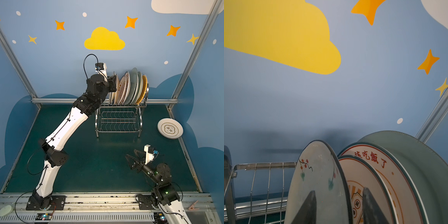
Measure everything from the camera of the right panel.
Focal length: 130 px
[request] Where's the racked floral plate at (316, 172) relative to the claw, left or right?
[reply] Left.
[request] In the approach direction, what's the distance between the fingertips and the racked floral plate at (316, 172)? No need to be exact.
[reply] ~7 centimetres.
